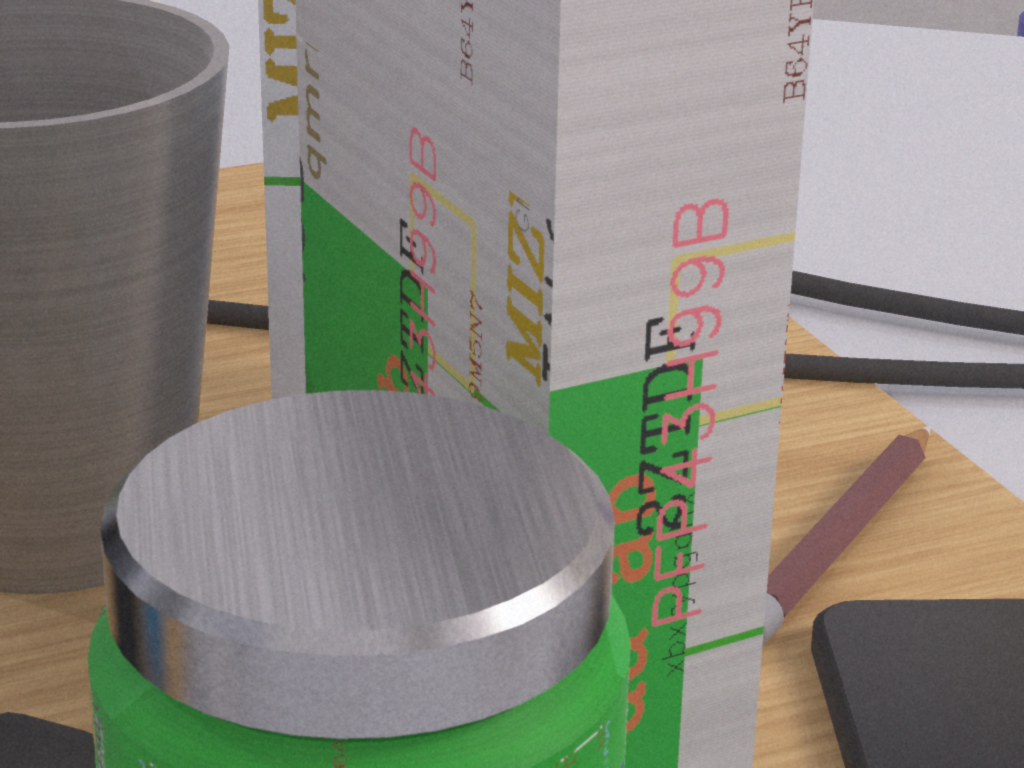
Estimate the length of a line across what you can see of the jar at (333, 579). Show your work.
Real size: about 6.0 cm
Edges: (104, 579), (611, 579)
Apparent size = 611 - 104 = 507 px
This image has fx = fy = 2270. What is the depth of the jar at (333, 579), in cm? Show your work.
Depth = focal length * real size / apparent size = 2270 * 6.0 / 507 = 26.9 cm
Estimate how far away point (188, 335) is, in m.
0.457
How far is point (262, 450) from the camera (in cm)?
28.6
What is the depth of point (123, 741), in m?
0.266
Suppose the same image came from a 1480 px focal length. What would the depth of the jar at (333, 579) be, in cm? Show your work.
Depth = focal length * real size / apparent size = 1480 * 6.0 / 507 = 17.5 cm
